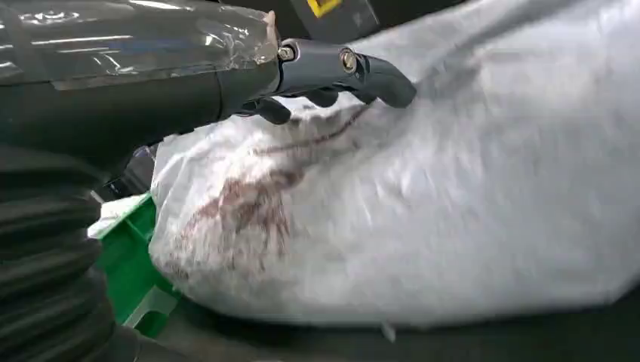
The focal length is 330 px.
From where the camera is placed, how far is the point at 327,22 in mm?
213

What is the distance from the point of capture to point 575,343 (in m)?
0.090

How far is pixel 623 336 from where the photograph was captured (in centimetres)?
8.6

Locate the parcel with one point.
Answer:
(423, 204)

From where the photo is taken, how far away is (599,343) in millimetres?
87
